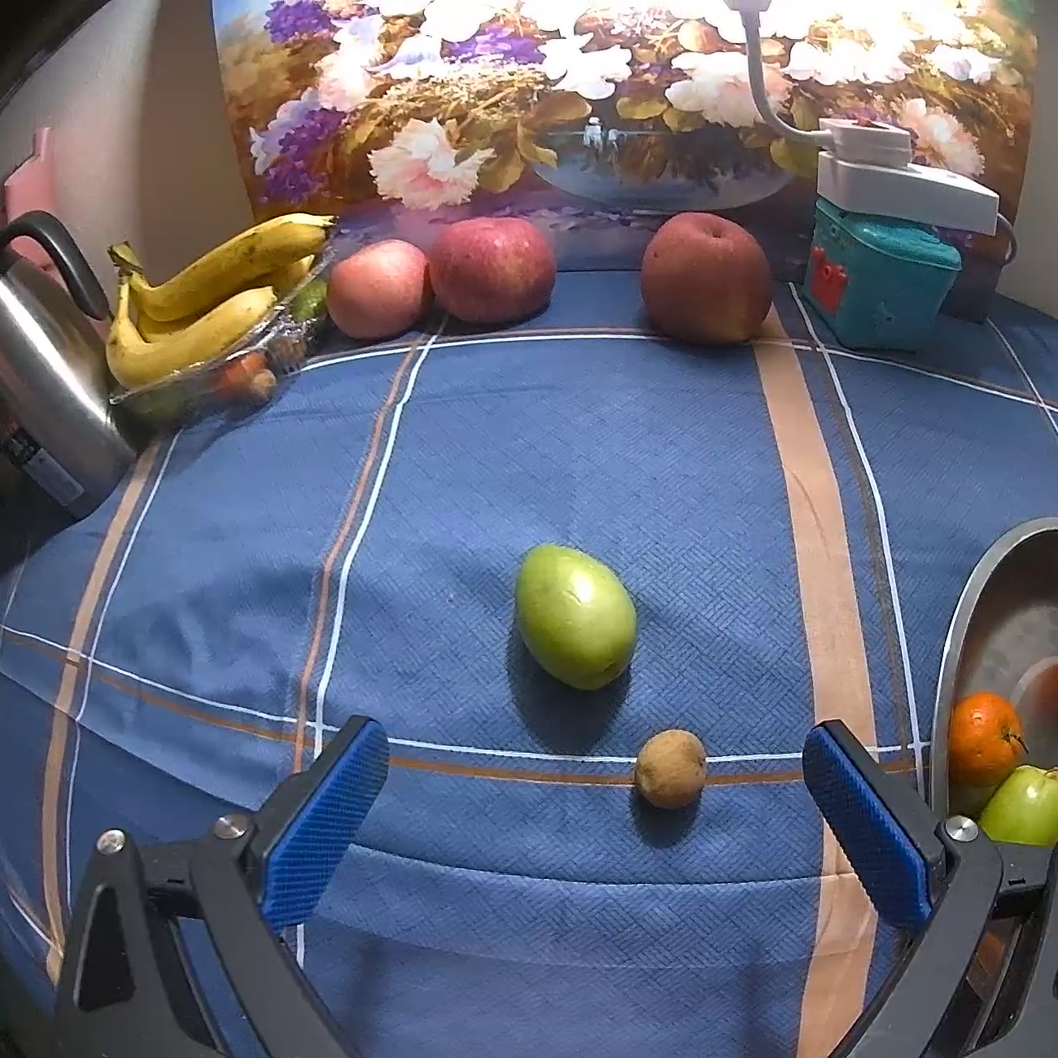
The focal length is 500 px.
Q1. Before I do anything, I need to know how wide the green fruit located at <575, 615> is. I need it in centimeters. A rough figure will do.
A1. 4cm

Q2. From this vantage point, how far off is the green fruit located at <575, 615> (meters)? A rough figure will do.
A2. 0.16m

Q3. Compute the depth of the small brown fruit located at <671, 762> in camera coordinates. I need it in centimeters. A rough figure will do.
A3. 15cm

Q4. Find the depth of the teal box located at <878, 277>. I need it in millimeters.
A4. 211mm

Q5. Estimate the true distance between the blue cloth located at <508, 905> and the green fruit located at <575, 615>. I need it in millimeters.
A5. 105mm

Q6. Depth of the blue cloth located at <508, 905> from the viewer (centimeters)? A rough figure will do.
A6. 14cm

